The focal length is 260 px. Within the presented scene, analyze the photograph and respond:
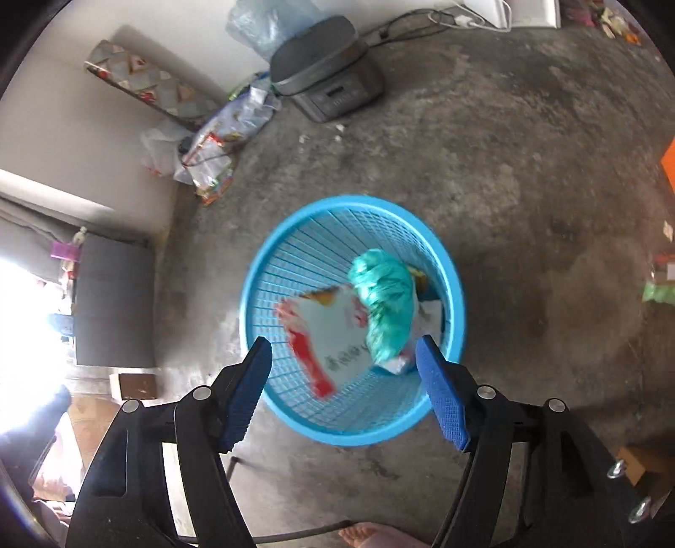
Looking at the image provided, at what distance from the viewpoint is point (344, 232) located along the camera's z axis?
34.6 centimetres

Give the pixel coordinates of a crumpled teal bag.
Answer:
(384, 295)

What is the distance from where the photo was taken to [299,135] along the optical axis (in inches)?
25.96

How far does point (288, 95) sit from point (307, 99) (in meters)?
0.044

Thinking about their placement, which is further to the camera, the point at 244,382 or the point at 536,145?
the point at 536,145

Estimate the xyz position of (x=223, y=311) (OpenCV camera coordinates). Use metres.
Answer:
(-0.345, 0.096, 0.668)

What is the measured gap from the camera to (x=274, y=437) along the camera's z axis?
51.3 cm

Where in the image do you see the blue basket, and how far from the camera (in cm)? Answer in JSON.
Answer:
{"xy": [257, 270], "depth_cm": 33.5}

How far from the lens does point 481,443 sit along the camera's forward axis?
0.172ft

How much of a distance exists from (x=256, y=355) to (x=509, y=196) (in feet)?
1.501

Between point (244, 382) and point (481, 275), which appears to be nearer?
point (244, 382)

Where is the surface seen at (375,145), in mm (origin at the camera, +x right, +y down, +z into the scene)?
(65, -295, 527)

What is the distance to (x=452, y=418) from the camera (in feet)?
0.232

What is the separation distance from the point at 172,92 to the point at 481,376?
1395mm

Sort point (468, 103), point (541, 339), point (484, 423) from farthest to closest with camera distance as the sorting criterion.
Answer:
point (468, 103)
point (541, 339)
point (484, 423)

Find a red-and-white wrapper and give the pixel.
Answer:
(338,337)

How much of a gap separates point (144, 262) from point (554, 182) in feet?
4.777

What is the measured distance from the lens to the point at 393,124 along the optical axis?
51.4cm

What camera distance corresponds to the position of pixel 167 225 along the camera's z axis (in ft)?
3.209

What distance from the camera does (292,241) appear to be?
13.54 inches
